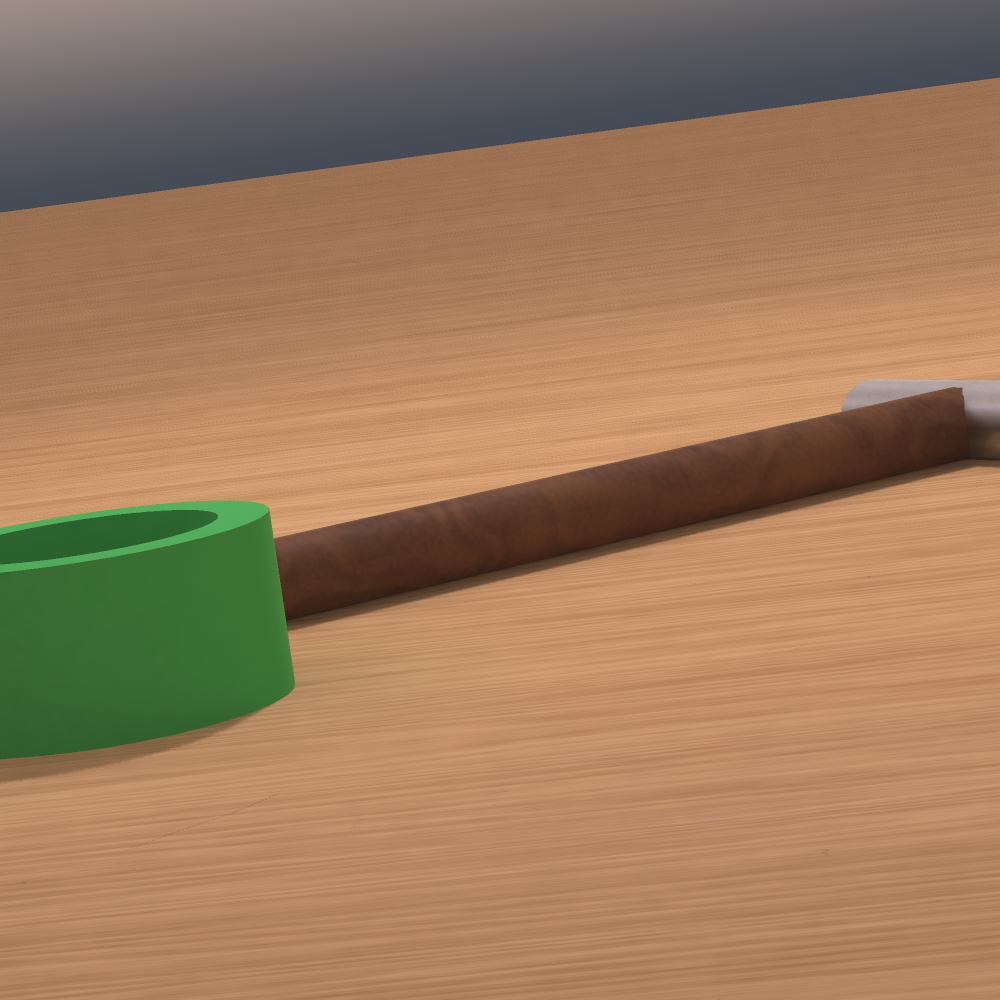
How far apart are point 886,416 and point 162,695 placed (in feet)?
1.154

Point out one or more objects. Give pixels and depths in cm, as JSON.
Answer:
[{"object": "hammer", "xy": [641, 494], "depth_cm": 109.5}]

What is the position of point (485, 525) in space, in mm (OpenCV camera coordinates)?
(-4, 8, 1064)

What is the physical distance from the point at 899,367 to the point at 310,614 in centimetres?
51.9

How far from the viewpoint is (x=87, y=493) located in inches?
57.12

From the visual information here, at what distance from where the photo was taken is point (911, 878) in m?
0.643

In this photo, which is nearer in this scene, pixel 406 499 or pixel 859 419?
pixel 859 419

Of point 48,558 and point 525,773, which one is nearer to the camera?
point 525,773

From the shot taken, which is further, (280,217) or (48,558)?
(280,217)

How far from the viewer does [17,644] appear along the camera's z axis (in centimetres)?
87.9

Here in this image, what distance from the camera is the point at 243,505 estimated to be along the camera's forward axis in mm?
944

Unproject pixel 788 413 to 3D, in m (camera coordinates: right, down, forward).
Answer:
(0.115, -0.035, 1.388)

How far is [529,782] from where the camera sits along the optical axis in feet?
2.531

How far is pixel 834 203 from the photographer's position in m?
2.716

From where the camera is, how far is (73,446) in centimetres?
165.4

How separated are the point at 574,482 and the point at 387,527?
70 mm

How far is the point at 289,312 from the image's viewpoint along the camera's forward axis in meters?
2.354

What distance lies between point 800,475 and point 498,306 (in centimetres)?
103.2
